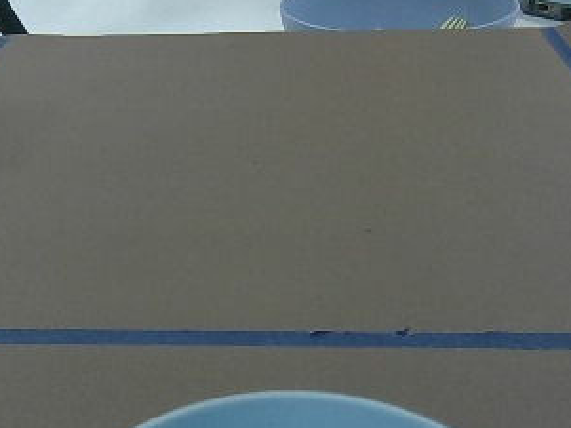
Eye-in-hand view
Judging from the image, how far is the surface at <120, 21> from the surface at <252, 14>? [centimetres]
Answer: approximately 16.1 centimetres
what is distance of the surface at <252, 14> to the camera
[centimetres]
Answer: approximately 111.2 centimetres
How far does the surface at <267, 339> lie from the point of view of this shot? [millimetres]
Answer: approximately 313 millimetres
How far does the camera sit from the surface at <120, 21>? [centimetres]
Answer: approximately 110.3 centimetres
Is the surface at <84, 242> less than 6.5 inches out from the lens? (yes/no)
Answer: no
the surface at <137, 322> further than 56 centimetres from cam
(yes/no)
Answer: no
